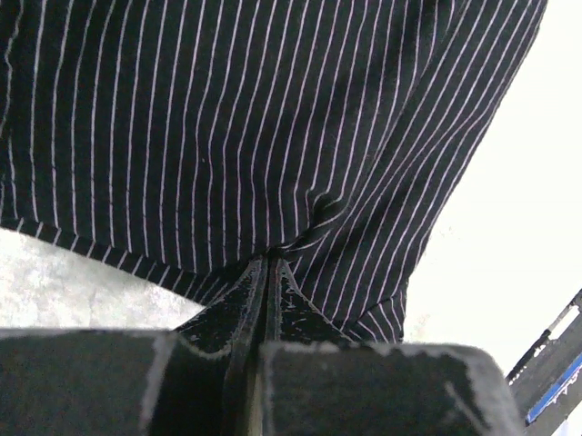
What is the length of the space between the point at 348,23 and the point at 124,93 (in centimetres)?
7.3

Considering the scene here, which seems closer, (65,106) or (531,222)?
(65,106)

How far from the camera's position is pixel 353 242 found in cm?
16.0

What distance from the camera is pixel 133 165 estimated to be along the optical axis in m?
0.122

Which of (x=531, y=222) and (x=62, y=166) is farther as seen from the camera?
(x=531, y=222)

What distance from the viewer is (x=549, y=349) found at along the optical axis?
29.1 cm

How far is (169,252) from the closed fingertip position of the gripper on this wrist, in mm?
38

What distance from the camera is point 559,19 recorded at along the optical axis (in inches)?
6.82

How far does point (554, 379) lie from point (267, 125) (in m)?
0.324

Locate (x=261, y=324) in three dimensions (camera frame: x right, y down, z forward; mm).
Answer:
(-6, 23, 85)

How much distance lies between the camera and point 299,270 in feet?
0.515

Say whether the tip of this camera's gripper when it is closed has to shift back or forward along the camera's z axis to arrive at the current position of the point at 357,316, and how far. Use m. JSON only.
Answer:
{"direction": "forward", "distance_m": 0.019}

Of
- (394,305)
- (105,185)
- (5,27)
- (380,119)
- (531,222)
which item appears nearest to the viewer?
(5,27)

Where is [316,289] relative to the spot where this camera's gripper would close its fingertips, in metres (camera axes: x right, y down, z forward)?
(0.017, 0.011, 0.012)

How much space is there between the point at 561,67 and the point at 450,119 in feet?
0.277

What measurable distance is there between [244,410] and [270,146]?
0.298ft

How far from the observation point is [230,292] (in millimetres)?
105

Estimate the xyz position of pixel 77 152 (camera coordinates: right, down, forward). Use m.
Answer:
(-0.063, -0.019, 0.114)

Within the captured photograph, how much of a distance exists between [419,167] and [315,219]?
4.7 cm

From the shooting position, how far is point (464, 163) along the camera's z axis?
6.31 inches

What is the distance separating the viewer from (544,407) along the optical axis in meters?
0.319

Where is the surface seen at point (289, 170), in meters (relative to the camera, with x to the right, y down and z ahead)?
(-0.001, -0.017, 0.141)

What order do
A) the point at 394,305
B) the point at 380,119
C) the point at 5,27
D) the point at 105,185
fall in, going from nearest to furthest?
the point at 5,27 → the point at 105,185 → the point at 380,119 → the point at 394,305

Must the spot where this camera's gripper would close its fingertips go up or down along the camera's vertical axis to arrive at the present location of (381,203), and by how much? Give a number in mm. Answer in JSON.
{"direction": "up", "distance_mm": 24}

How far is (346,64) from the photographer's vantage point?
5.21 inches

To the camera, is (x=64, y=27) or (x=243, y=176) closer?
(x=64, y=27)

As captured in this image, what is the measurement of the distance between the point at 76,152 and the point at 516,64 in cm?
15.8
